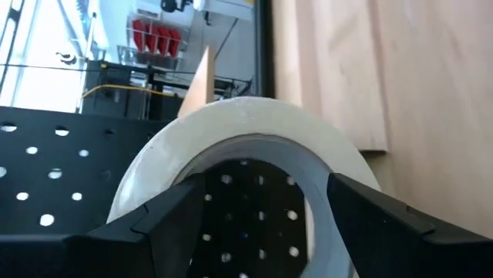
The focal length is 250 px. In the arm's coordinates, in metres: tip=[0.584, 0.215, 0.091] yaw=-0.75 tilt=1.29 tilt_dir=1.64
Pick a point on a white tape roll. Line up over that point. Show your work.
White tape roll: at (259, 128)
Spot straight below the gripper: (271, 185)
Error right in the image ≈ 0.008 m, after correcting for the viewing angle (in raw pixels, the point is left of the landing spot)
Error up in the image ≈ 0.022 m
Image right, in the arm's axes = (cos(yaw), sin(yaw)) = (cos(-0.75), sin(-0.75)) = (0.732, -0.682)
Image up, in the arm's axes = (-sin(yaw), cos(yaw)) = (0.682, 0.732)
Move = error right · image right + error up · image up = 0.008 · (0.732, -0.682) + 0.022 · (0.682, 0.732) = (0.021, 0.011) m
Target = tip + move = (0.584, 0.215) + (0.021, 0.011) = (0.605, 0.226) m
Length of the move = √(0.021² + 0.011²) = 0.024 m
Lined up to begin with (within 0.02 m)? 0.024 ≥ 0.02, so no
